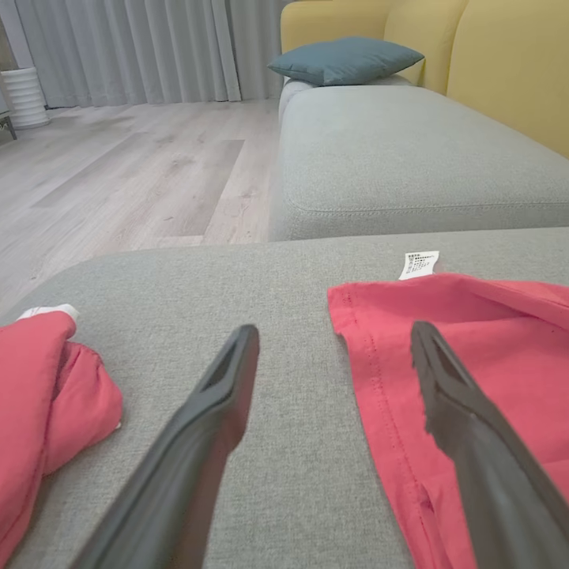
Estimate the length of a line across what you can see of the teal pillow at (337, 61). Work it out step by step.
Physical span ~ 65.6 cm
Edge pixels: (268, 65), (423, 57)
Span in the image = sqrt((423 - 268)**2 + (65 - 57)**2) = 155 px
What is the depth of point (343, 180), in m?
0.600
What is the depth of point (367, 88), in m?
1.336
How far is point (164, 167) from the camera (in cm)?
181.1
